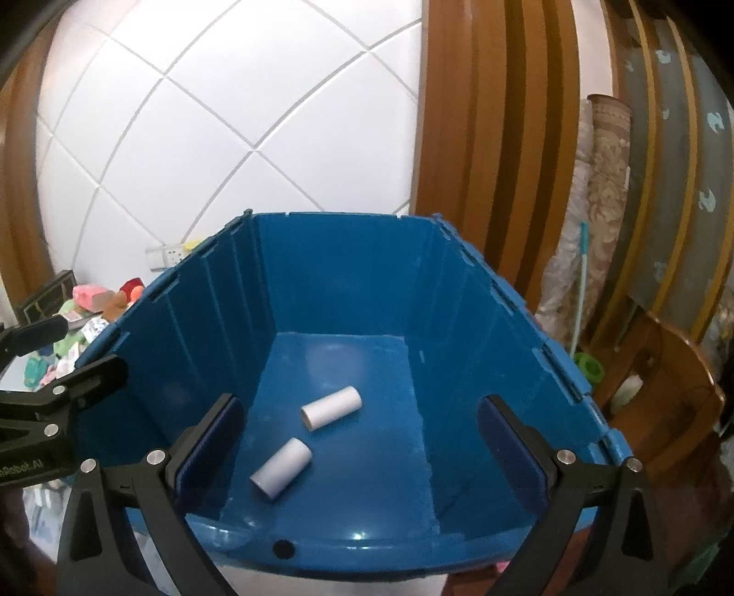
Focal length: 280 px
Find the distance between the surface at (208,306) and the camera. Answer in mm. 358 mm
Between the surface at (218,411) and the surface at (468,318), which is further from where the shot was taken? The surface at (468,318)
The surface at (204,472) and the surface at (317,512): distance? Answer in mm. 352 mm
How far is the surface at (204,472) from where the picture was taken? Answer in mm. 70 mm
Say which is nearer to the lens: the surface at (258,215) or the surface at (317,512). The surface at (317,512)
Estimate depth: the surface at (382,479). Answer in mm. 384 mm
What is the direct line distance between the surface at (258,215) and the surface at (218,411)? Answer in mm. 540 mm
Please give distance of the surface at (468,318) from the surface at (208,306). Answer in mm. 354 mm
